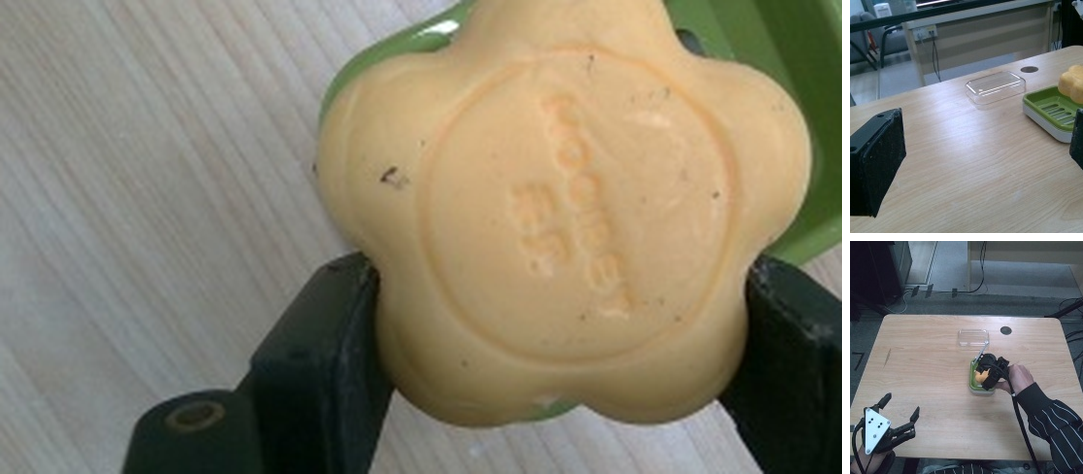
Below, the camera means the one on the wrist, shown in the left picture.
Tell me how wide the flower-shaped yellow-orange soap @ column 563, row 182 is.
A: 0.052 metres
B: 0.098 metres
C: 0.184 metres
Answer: A
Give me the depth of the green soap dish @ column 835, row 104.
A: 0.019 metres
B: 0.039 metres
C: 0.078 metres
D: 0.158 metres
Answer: D
